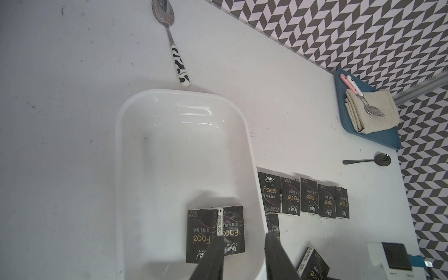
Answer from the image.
Tell the distance of the fingers tips to the box at x=269, y=181. (in mm) A rough figure will do. Tell me briefly. Answer: roughly 212 mm
